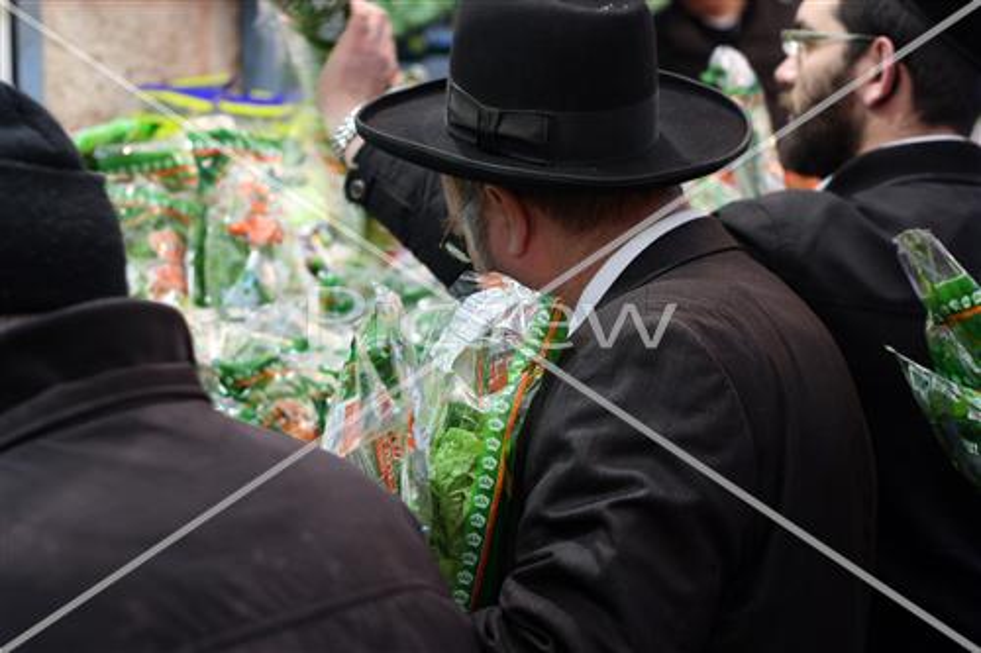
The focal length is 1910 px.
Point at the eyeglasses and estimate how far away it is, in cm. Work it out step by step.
Location: (815, 38)
Edge pixels: (783, 42), (872, 36)
Apparent span = √((872 − 783)² + (42 − 36)²) = 89 px
Physical span ≈ 11.2 cm
Depth = focal length × physical span ÷ apparent span = 1910 × 11.2 ÷ 89 = 240.4 cm
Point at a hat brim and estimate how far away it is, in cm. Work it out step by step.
Location: (664, 163)
Edge pixels: (358, 132), (746, 144)
Apparent span = √((746 − 358)² + (144 − 132)²) = 388 px
Physical span ≈ 40.7 cm
Depth = focal length × physical span ÷ apparent span = 1910 × 40.7 ÷ 388 = 200.4 cm
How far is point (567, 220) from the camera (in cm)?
191.0
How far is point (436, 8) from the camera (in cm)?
327.5
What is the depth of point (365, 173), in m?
2.397
